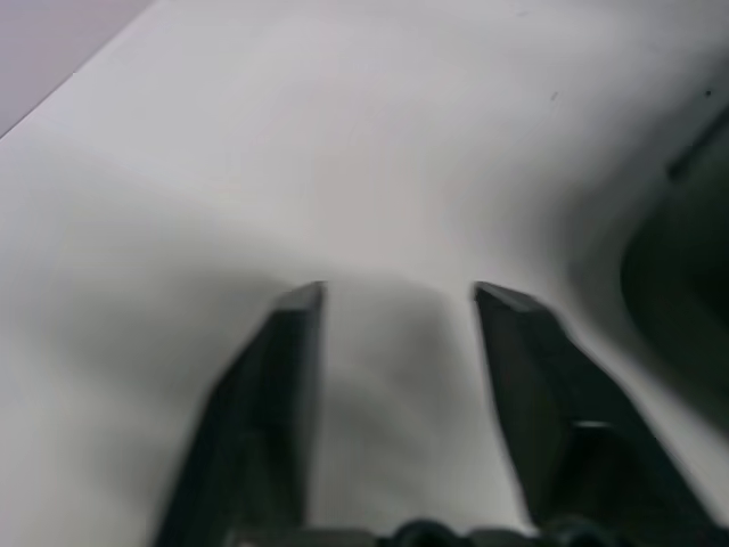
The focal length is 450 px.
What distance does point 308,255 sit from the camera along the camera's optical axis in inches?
4.88

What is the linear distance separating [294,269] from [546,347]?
70mm

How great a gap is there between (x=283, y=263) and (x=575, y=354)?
0.077m

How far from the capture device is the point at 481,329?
0.336 ft

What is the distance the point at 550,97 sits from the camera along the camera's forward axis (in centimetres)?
14.9

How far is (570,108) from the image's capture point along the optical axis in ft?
0.481

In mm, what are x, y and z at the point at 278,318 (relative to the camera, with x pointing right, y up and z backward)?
(-15, -8, -81)

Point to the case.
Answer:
[684, 261]

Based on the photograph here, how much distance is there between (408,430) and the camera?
9.6 centimetres

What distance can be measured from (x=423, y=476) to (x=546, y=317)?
0.134 ft

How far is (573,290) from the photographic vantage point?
0.119 metres

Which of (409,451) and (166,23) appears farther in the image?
(166,23)

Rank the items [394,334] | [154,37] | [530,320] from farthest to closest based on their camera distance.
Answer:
[154,37], [394,334], [530,320]

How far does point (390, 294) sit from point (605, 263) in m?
0.061

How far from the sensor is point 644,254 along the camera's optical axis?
116 millimetres

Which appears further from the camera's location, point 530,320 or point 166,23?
point 166,23

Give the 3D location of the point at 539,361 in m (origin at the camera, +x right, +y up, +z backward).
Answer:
(0.028, -0.014, -0.071)

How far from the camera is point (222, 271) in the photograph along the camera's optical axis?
12.4 centimetres
